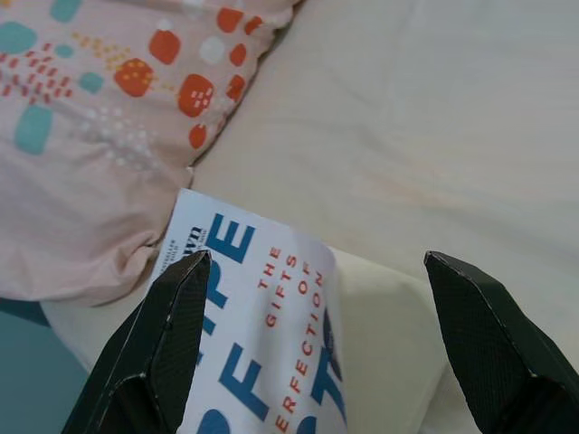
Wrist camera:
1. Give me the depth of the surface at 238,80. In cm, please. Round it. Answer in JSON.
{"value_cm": 45}
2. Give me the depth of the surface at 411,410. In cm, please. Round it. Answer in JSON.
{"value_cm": 18}
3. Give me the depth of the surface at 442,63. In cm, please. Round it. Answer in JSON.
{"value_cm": 34}
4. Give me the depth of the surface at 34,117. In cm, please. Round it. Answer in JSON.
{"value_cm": 32}
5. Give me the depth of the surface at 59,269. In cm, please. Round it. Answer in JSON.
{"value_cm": 33}
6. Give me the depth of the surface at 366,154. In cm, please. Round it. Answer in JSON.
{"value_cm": 32}
